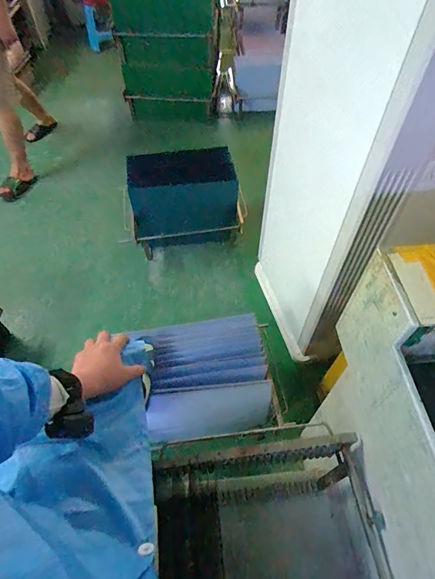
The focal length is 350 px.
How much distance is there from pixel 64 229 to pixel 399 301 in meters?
1.88

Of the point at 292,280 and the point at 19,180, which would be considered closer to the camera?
the point at 292,280

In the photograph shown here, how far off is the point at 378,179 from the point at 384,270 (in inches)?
12.71

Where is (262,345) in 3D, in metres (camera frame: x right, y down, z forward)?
(0.160, 0.193, 1.264)

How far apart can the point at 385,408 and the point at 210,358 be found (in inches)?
28.91

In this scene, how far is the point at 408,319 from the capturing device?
49.6cm

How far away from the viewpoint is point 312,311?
1328 mm

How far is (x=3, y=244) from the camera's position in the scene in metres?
1.92

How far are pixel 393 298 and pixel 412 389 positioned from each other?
5.13 inches

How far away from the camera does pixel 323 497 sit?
851mm

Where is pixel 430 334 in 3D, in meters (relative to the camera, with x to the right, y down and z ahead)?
(0.320, 0.065, 0.528)

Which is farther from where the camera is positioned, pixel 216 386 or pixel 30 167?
pixel 30 167

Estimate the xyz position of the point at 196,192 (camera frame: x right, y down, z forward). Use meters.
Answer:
(-0.109, -0.509, 1.806)

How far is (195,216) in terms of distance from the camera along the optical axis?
6.210 feet

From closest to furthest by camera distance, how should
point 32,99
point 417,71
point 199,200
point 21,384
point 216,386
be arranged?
point 21,384
point 417,71
point 216,386
point 199,200
point 32,99

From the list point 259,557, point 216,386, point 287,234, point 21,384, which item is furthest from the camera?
point 287,234

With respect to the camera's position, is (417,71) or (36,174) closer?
(417,71)

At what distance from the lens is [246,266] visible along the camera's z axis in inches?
73.01

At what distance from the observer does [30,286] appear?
1.82 metres

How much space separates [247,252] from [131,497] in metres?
1.44

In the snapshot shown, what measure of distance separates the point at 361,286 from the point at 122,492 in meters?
0.50

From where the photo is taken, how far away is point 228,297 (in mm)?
1809

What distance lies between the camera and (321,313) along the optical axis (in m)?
1.28
